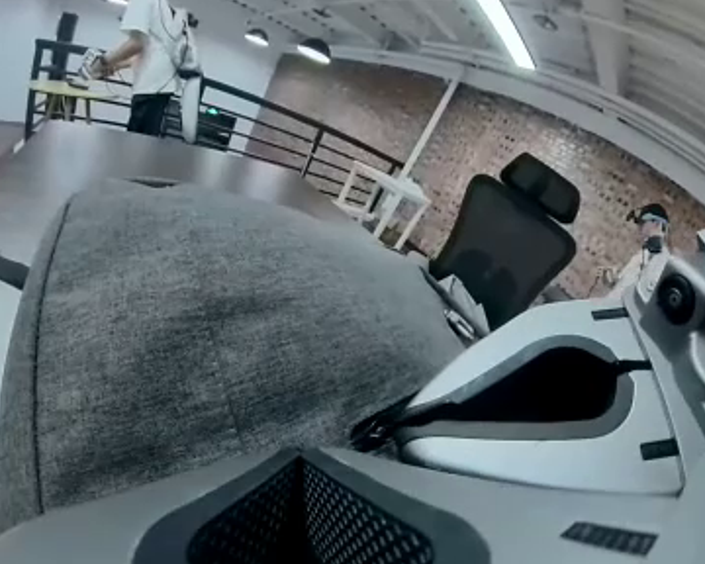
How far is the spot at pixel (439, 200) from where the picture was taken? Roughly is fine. 376 cm.
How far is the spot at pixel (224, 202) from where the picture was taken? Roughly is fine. 18 cm.
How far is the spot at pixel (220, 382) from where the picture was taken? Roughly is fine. 11 cm.
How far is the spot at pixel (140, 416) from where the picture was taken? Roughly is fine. 9 cm.
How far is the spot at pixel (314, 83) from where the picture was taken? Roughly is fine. 495 cm.
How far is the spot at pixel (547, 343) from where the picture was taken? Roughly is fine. 11 cm.
